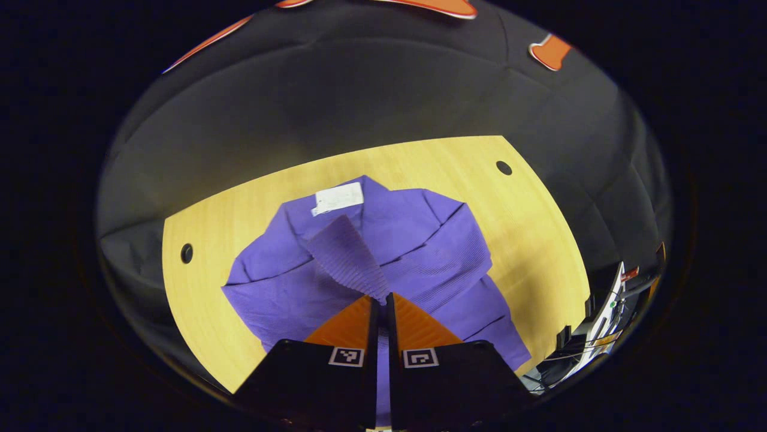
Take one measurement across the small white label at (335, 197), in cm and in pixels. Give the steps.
Physical span ~ 9.5 cm
Edge pixels: (316, 203), (361, 191)
Span in pixels = sqrt((361 - 316)**2 + (203 - 191)**2) = 47 px
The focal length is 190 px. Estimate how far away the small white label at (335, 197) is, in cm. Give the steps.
Depth = focal length * physical span / span in pixels = 190 * 9.5 / 47 = 38.4 cm
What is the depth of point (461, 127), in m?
0.409
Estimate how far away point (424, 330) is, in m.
0.088
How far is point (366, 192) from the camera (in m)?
0.375
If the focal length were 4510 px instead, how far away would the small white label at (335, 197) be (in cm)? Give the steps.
Depth = focal length * physical span / span in pixels = 4510 * 9.5 / 47 = 911.6 cm
